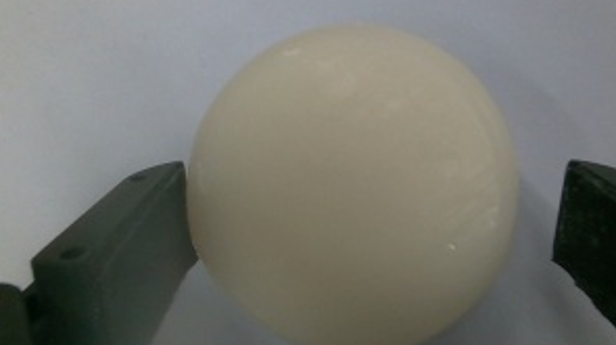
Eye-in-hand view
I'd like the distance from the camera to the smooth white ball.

86 mm

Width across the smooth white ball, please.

65 mm

